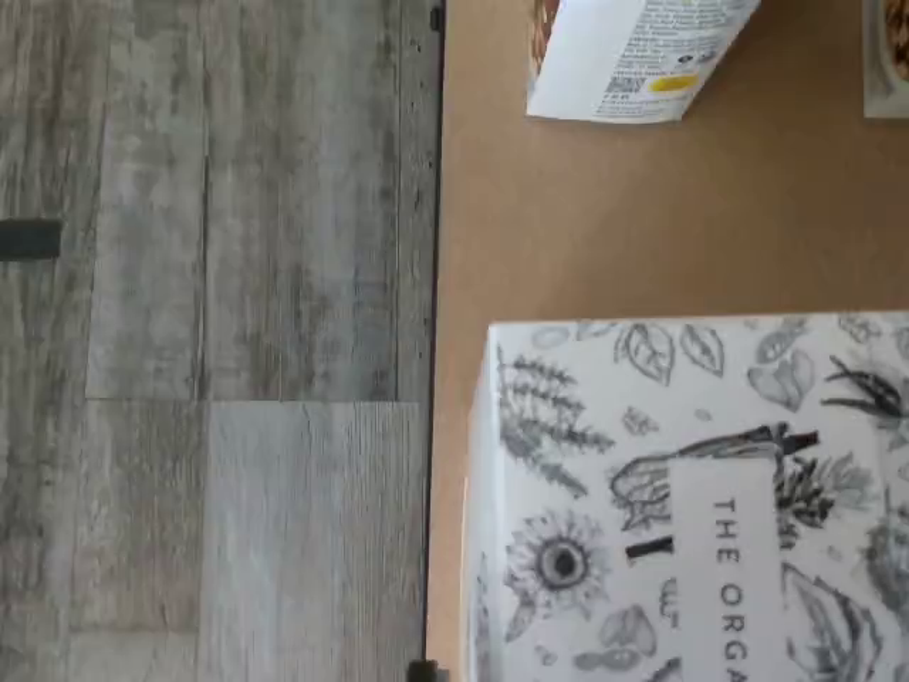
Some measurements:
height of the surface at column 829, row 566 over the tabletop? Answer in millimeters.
186 millimeters.
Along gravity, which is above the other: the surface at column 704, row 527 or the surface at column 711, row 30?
The surface at column 704, row 527.
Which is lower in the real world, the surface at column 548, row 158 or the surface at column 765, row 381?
The surface at column 548, row 158.
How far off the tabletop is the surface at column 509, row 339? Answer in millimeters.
182 millimeters.
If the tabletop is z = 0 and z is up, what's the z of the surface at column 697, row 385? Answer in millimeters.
184 millimeters.
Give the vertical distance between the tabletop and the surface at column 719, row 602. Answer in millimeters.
186 millimeters.
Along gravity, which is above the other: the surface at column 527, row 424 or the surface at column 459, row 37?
The surface at column 527, row 424.
